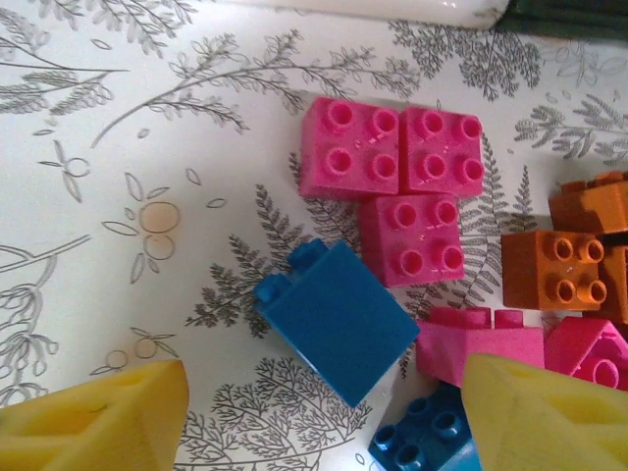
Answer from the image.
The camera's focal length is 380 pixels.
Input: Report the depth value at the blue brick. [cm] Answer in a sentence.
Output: The blue brick appears at a camera distance of 11.1 centimeters.
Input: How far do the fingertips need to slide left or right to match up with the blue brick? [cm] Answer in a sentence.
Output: The side offset from the fingertips to the blue brick works out to 0.3 centimeters to the right.
